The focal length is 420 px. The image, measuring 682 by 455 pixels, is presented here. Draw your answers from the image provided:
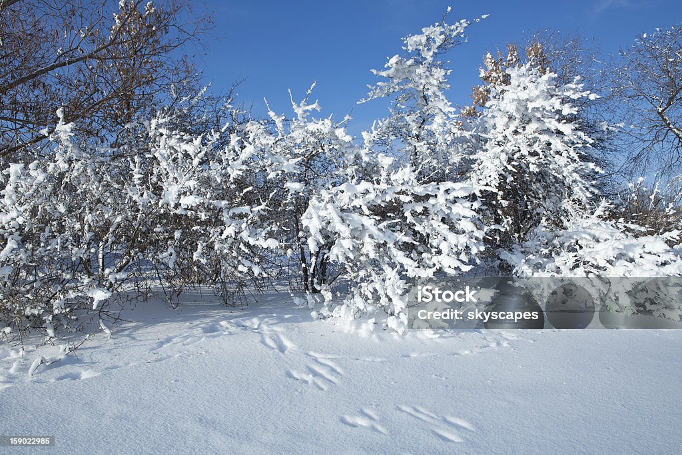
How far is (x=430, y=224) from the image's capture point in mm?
4984

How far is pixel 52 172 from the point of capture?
4.30 meters

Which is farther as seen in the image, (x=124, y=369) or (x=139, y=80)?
(x=139, y=80)

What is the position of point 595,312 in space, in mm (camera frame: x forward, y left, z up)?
(5824, -3508, -1165)

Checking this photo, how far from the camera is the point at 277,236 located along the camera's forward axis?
17.7ft

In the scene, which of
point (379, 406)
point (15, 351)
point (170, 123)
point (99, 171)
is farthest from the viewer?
point (170, 123)

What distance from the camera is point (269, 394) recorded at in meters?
3.16

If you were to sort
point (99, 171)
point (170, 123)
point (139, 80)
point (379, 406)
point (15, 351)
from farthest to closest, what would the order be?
point (170, 123) > point (139, 80) > point (99, 171) > point (15, 351) > point (379, 406)

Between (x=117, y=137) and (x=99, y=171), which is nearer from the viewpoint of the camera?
(x=99, y=171)

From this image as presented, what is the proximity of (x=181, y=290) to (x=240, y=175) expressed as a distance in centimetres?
168

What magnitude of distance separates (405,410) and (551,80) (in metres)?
6.54

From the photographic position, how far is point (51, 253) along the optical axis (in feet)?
13.7

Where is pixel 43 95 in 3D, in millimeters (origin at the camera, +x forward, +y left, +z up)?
(5832, 4101, 1819)

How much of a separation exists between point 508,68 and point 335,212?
558 centimetres

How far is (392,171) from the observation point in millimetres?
5730

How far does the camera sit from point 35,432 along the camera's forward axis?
2523 mm

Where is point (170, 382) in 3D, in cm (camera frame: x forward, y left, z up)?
(325, 131, -119)

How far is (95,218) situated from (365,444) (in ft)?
12.0

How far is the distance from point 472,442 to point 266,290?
4605 mm

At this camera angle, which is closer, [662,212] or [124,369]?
[124,369]

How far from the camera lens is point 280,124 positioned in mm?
5957

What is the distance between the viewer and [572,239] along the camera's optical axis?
6000mm

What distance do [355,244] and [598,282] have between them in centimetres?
346
